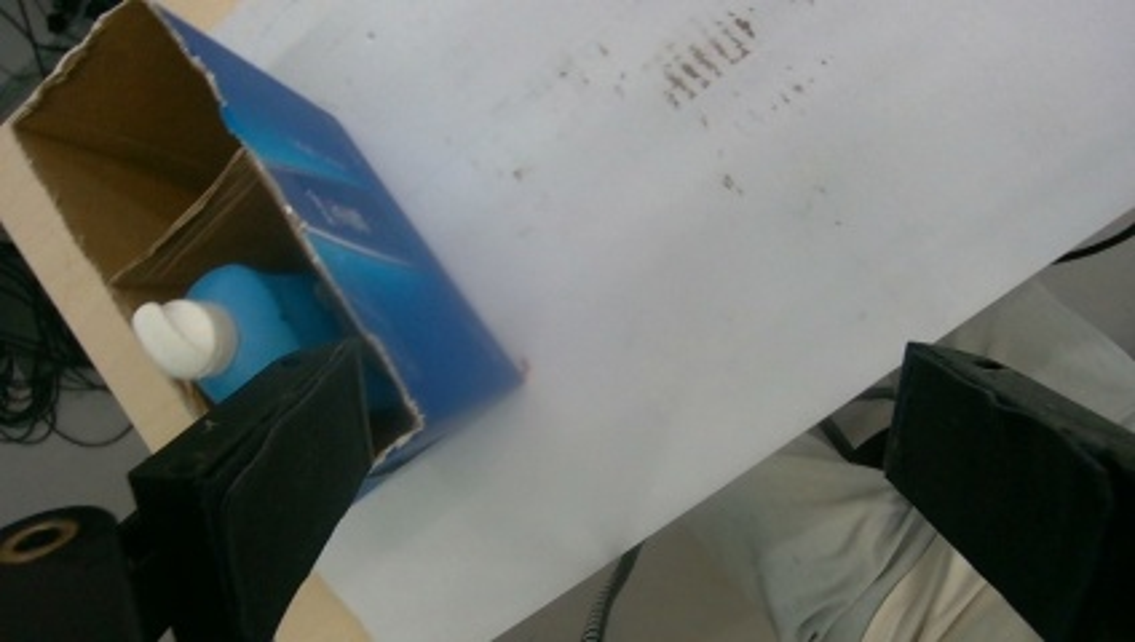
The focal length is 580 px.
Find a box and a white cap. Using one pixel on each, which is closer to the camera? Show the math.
Box: at (290, 209), depth ≈ 26.4 cm
White cap: at (183, 327), depth ≈ 23.0 cm
Depths: 23.0 < 26.4
Answer: white cap
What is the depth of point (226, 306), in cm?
25.2
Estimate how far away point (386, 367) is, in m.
0.253
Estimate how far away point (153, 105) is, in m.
0.328
